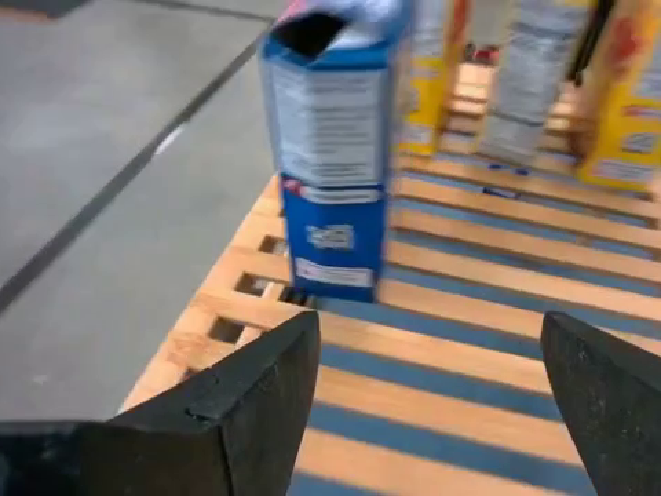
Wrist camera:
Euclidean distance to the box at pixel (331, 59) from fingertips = 0.078 metres.
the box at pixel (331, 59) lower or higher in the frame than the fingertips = Higher.
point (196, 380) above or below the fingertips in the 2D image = Below.
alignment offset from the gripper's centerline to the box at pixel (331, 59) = Left by 0.027 metres / up by 0.063 metres.
